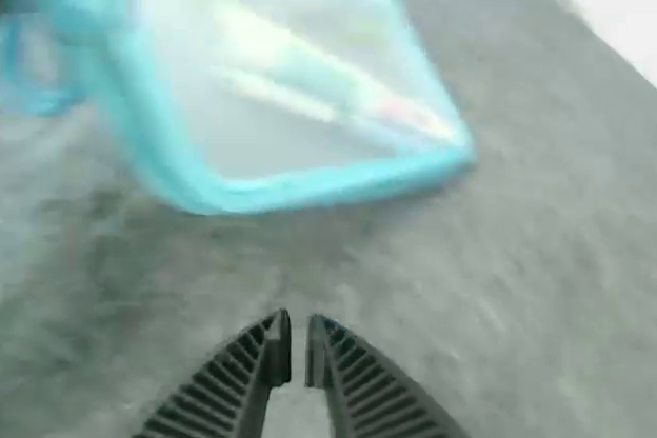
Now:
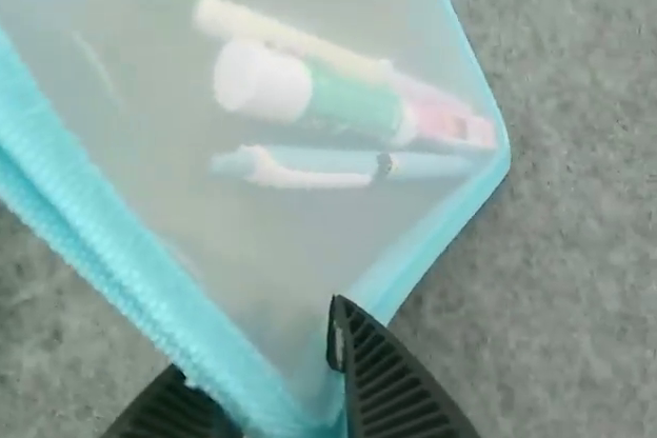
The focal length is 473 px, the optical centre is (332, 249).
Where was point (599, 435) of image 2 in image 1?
out of view
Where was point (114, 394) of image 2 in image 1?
out of view
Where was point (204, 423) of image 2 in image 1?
on the gripper
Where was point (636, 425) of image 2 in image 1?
out of view
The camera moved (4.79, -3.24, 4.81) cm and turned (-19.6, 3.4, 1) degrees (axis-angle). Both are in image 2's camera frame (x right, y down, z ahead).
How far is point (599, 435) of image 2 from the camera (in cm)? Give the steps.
Same point in image 1: out of view, so can't triangulate
Estimated depth ≈ 24.6 cm
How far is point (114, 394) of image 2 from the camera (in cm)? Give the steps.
Same point in image 1: out of view, so can't triangulate
Estimated depth ≈ 18.5 cm
